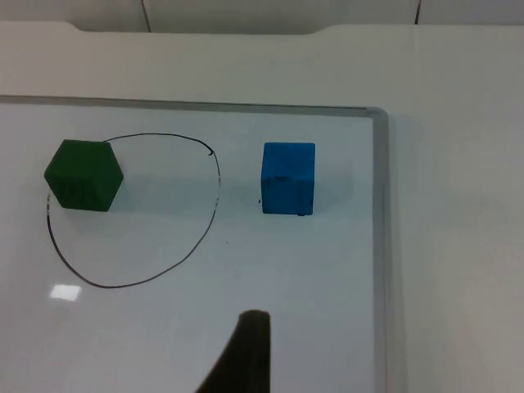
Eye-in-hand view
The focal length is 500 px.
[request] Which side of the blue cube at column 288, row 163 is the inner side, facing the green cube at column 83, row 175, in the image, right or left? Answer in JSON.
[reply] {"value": "left"}
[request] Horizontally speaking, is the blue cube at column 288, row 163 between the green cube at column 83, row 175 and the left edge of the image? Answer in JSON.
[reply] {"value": "no"}
